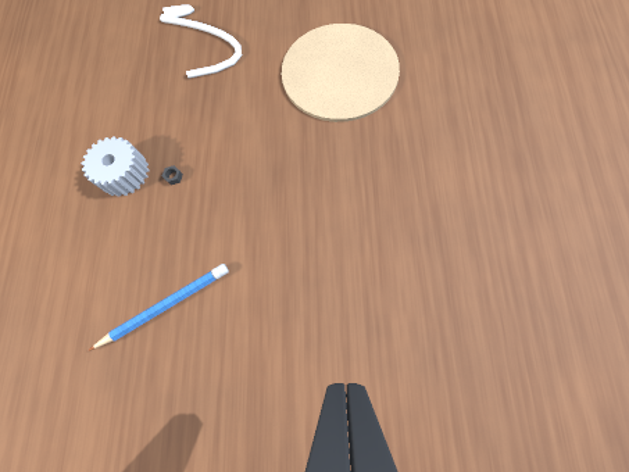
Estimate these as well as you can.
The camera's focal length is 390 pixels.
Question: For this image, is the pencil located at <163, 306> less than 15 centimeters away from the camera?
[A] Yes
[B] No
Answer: [B]

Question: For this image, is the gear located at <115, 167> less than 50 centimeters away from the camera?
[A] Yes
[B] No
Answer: [A]

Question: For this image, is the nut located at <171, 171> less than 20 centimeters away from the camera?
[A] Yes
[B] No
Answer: [B]

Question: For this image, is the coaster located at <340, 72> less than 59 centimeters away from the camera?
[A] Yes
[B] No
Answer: [A]

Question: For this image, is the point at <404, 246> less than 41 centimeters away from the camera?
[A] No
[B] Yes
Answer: [B]

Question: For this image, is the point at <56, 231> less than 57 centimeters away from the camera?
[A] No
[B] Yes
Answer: [B]

